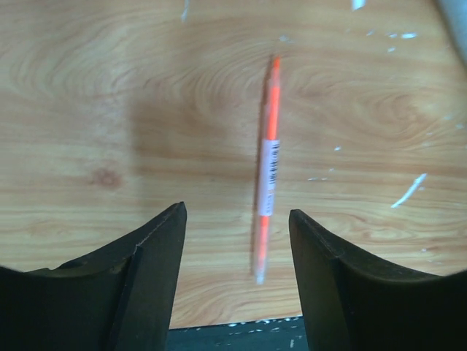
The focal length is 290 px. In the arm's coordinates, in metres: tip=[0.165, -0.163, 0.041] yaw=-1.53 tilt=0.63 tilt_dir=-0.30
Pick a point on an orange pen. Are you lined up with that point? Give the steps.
Orange pen: pixel (270, 146)
Going straight down, the gripper lands at: (225, 193)
Gap right in the picture: about 0.027 m
Gap up in the picture: about 0.030 m
Picture right, in the arm's axes = (cos(yaw), sin(yaw)) = (cos(-1.53), sin(-1.53)) = (0.041, -0.999)
Picture up, in the arm's axes = (-sin(yaw), cos(yaw)) = (0.999, 0.041)
Move = gap right * picture right + gap up * picture up = 0.027 * (0.041, -0.999) + 0.030 * (0.999, 0.041) = (0.031, -0.026) m
Target = tip + move = (0.165, -0.163) + (0.031, -0.026) = (0.196, -0.189) m
Length of the move = sqrt(0.031^2 + (-0.026)^2) = 0.040 m
Lined up (within 0.02 m)? 0.040 >= 0.02, so no
